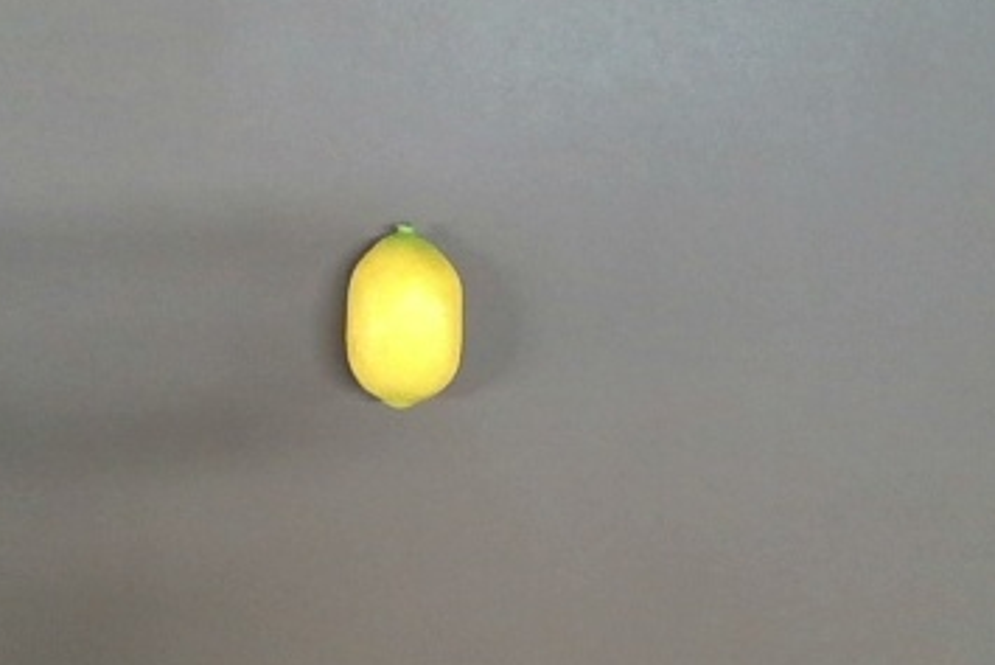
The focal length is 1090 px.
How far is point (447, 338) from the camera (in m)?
0.54
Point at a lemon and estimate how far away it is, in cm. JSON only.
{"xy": [407, 298], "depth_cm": 52.7}
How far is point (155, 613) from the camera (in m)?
0.62
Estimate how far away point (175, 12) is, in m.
0.55
